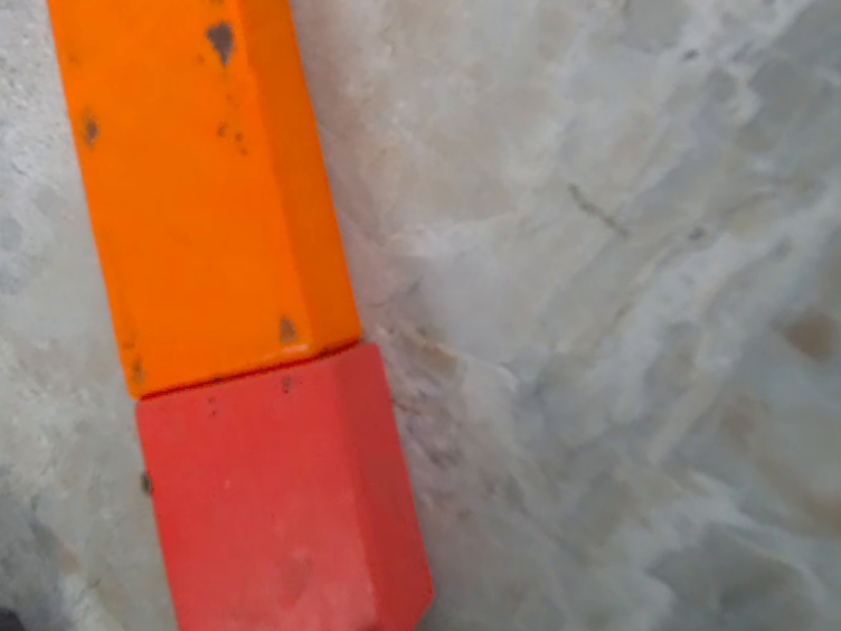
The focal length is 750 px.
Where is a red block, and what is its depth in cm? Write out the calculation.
Pixel: (274, 457)
Edges: (162, 547), (410, 491)
Size in pixels = √((410 − 162)² + (547 − 491)²) = 254 px
Real size ≈ 3.2 cm
Depth = focal length × real size / size in pixels = 750 × 3.2 / 254 = 9.4 cm
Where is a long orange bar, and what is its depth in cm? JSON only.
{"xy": [199, 153], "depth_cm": 9.1}
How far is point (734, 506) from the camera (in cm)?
8.1
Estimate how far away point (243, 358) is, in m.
0.09
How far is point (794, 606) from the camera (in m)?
0.08
